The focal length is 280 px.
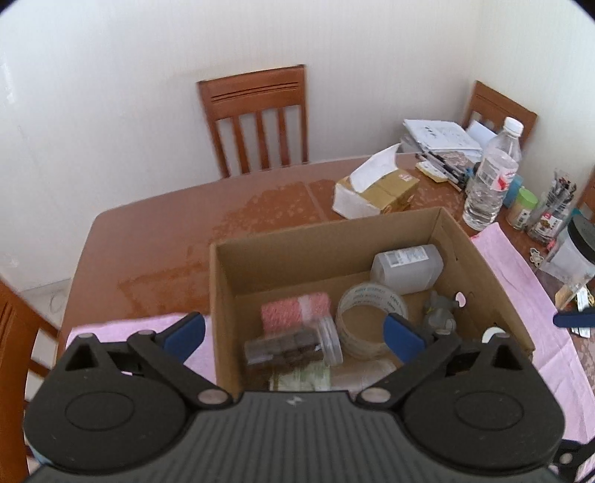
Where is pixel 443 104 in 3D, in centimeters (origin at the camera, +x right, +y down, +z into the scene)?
(73.8, -72.4, 109.7)

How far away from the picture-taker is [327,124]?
1074 millimetres

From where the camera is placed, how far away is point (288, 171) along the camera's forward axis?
1.894ft

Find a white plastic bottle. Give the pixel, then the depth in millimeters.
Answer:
(407, 268), 315 millimeters

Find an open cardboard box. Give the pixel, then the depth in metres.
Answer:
[327,238], 0.315 metres

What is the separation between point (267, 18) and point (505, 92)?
1.060 meters

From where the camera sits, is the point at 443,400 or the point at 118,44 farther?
the point at 118,44

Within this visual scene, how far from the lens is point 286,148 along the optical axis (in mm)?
1037

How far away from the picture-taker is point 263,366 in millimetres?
258

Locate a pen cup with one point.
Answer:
(554, 212)

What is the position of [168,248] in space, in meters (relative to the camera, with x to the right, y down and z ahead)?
(-0.217, -0.002, 0.441)

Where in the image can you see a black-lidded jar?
(576, 249)

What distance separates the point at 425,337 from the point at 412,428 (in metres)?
0.063

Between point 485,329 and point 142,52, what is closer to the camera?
point 485,329

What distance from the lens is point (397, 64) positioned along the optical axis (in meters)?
0.922

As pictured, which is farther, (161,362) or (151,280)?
(151,280)

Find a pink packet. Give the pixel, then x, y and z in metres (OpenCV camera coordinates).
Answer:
[296, 310], at (0.001, 0.070, 0.311)

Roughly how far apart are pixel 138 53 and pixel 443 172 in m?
1.017

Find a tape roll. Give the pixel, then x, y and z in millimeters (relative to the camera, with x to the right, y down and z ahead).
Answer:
(372, 308), at (100, 77, 345)

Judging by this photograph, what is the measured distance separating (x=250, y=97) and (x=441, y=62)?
0.902 m

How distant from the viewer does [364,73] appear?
3.066ft

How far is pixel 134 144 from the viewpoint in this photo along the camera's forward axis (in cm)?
89.4

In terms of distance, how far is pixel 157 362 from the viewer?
0.246 ft
